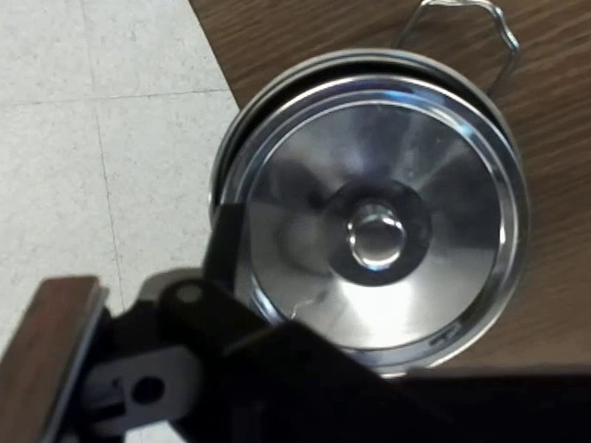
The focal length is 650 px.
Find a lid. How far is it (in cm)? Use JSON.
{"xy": [376, 181], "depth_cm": 17.1}
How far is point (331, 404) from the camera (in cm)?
8.4
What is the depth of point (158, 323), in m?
0.113
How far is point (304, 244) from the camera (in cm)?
17.6
